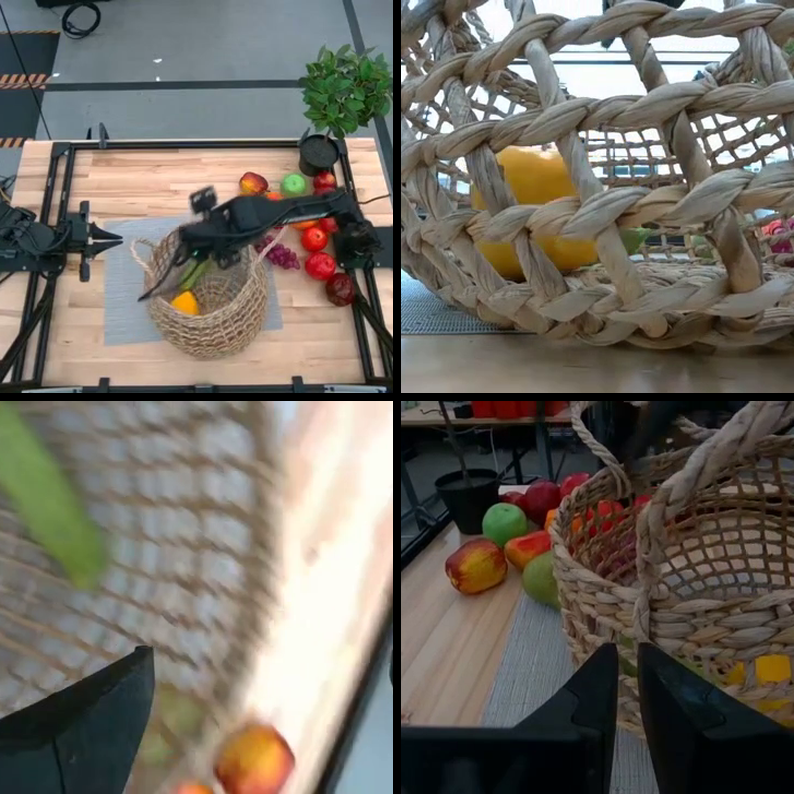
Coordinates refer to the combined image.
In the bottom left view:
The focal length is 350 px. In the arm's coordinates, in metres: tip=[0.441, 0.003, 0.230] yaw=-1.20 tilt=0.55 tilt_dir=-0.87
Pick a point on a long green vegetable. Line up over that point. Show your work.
Long green vegetable: at (28, 494)
Where the gripper would land: (125, 577)
Error right in the image ≈ -0.065 m
Error up in the image ≈ 0.064 m
Image right, in the arm's axes = (cos(yaw), sin(yaw)) = (cos(-1.20), sin(-1.20)) = (0.362, -0.932)
Image up, in the arm's axes = (-sin(yaw), cos(yaw)) = (0.932, 0.362)
Move = error right × image right + error up × image up = -0.065 × (0.362, -0.932) + 0.064 × (0.932, 0.362) = (0.036, 0.084) m
New position = tip + move = (0.441, 0.003) + (0.036, 0.084) = (0.477, 0.087) m
Distance to move = √(0.036² + 0.084²) = 0.091 m
Lined up to begin with (within 0.02 m)? 0.091 ≥ 0.02, so no
